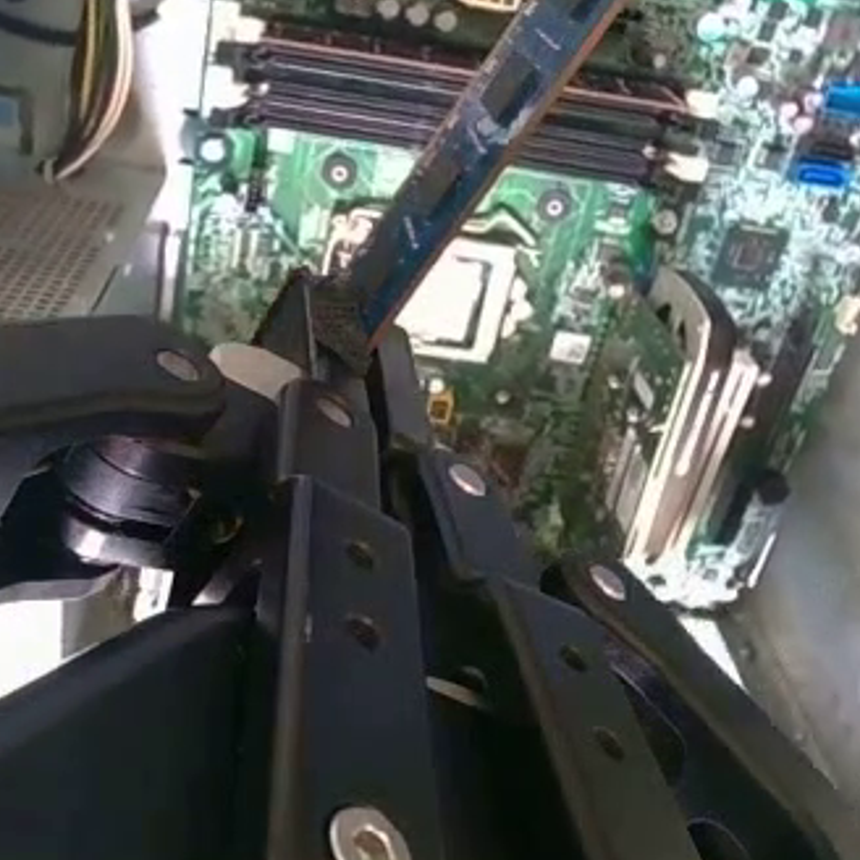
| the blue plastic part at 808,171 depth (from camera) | 13.5 in. |
